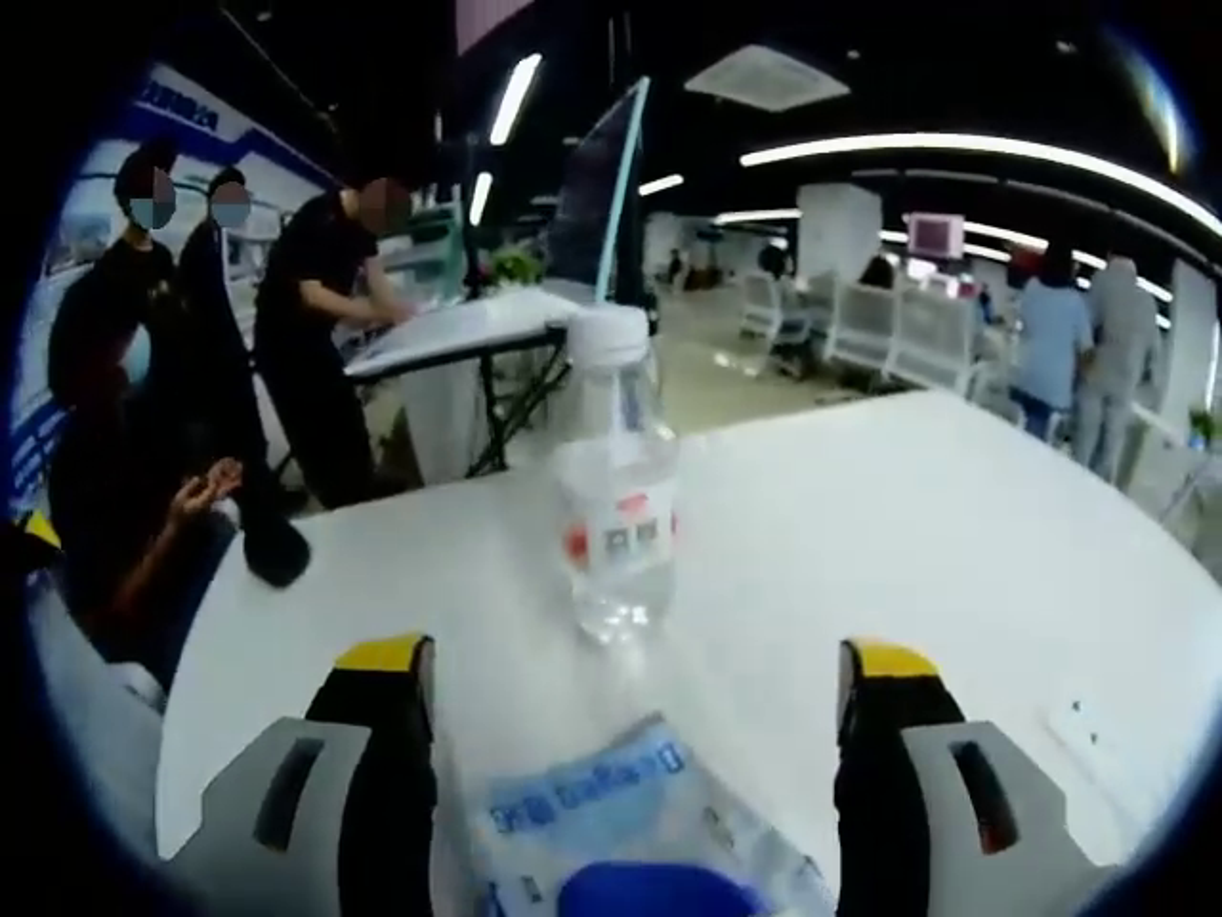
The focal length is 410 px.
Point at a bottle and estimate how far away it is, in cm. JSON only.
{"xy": [613, 459], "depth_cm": 16.0}
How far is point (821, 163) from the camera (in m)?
3.583
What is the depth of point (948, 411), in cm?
55.8
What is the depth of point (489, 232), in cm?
399.5
